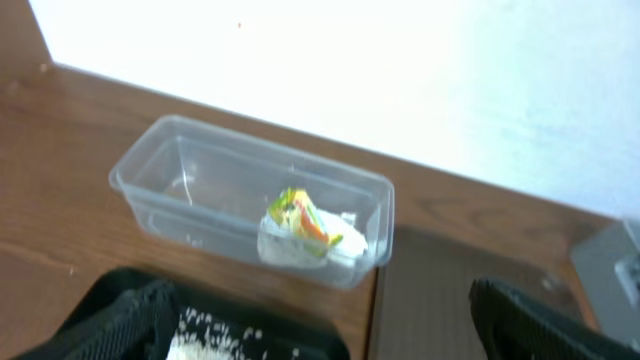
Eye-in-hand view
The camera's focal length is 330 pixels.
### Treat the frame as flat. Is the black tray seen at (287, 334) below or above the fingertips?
below

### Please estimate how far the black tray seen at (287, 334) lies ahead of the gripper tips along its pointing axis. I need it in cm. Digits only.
17.3

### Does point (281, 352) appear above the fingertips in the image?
no

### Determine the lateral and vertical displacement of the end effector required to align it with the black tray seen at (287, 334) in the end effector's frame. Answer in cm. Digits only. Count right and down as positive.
[-3.8, 23.5]

